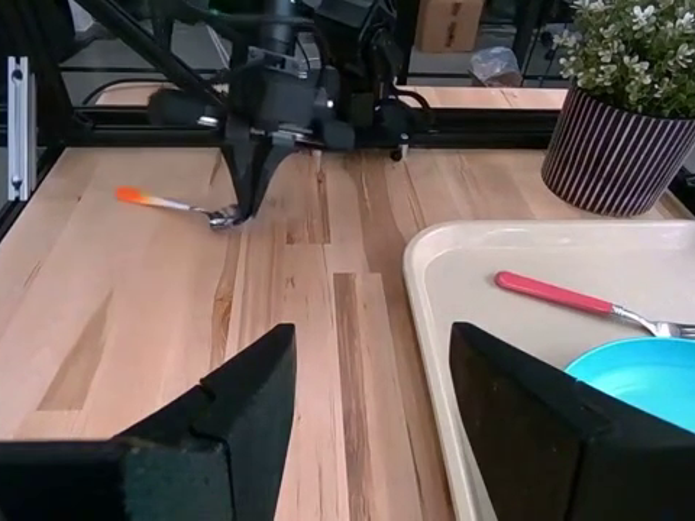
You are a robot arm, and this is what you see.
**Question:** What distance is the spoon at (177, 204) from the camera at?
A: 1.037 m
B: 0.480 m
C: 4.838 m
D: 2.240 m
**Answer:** B

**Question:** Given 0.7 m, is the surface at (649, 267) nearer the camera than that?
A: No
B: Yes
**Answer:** B

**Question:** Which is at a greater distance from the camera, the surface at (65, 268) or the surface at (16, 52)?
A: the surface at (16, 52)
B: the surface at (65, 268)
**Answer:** A

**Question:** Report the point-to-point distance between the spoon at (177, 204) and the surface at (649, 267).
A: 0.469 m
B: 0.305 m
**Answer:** A

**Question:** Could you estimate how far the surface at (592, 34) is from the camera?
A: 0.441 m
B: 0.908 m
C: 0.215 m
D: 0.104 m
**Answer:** A

